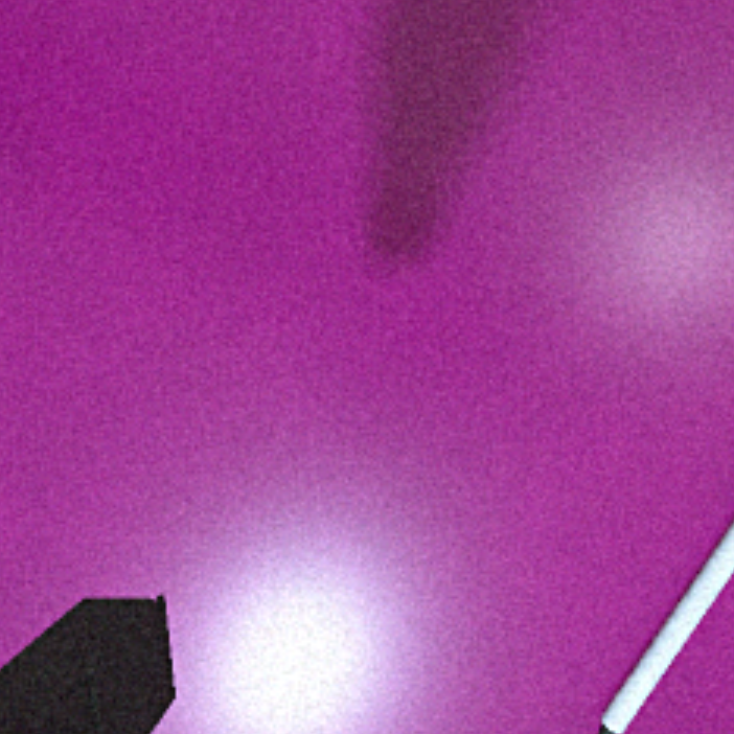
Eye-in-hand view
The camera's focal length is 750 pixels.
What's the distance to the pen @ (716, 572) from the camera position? The pen @ (716, 572) sits about 0.205 metres away.
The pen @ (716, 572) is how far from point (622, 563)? 0.027 metres or so.
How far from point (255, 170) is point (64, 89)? Somewhere around 0.056 metres.
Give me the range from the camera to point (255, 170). It's 0.222 metres away.
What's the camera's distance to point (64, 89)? Around 0.228 metres.
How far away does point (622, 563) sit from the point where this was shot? The camera is 0.216 metres from point (622, 563).
